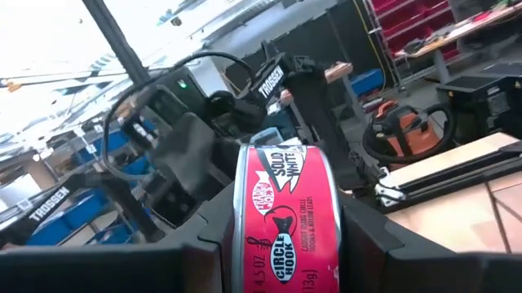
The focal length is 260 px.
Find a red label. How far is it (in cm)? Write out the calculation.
Pixel: (290, 260)
Endpoints: (245, 219), (333, 219)
Size in the image = 333 - 245 = 88 px
Actual size: about 2.7 cm
Distance from the camera = focal length * actual size / size in the image = 260 * 2.7 / 88 = 8.0 cm
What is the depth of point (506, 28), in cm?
252.9
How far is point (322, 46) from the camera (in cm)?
380.7
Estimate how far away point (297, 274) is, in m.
0.074
